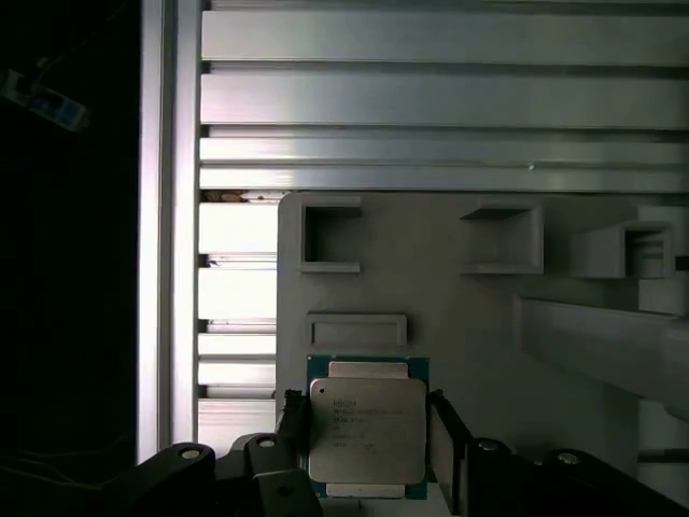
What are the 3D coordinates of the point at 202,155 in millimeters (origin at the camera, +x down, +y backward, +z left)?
(-68, -262, 86)

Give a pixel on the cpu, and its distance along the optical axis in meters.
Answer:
(366, 436), 0.150 meters

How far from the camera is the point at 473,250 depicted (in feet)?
0.827

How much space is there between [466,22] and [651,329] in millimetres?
215

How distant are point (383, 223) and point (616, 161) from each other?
0.151 m

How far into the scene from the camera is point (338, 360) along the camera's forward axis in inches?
6.30

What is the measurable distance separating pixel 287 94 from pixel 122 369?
3.430 feet

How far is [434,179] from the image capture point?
0.261 m

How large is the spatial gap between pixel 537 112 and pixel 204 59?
0.684ft

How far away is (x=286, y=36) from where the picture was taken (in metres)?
0.262

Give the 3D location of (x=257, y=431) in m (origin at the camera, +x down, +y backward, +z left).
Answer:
(0.100, -0.258, 0.051)

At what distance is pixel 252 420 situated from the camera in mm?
258

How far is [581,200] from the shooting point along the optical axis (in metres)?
0.255

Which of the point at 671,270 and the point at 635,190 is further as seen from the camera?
the point at 635,190

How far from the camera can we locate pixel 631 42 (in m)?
0.262

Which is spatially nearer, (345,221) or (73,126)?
(345,221)

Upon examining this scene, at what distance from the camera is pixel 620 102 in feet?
0.858

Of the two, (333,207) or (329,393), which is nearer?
(329,393)

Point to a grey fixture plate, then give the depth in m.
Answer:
(484, 324), 0.252 m
